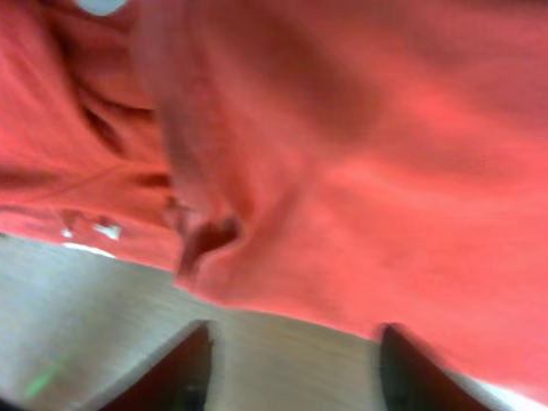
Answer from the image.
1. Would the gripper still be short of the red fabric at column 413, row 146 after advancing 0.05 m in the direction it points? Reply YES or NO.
YES
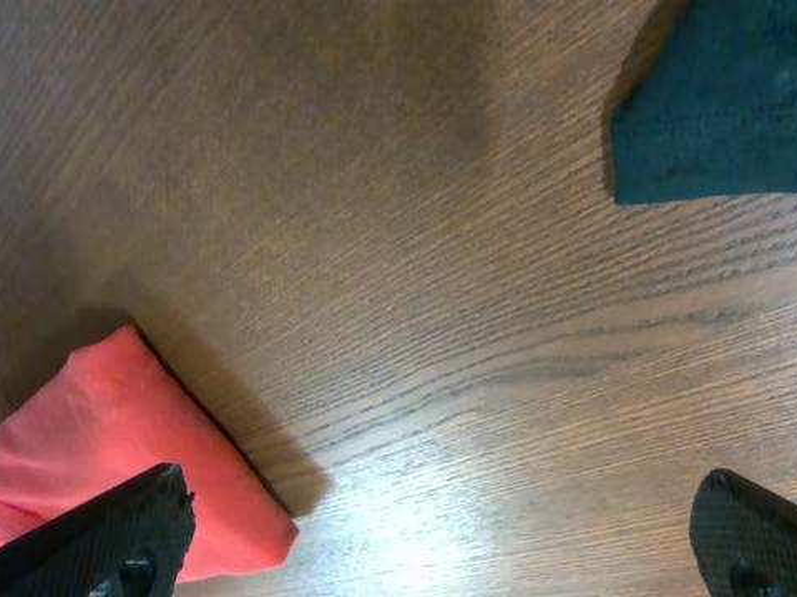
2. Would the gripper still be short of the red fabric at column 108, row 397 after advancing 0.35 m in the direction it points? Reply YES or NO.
NO
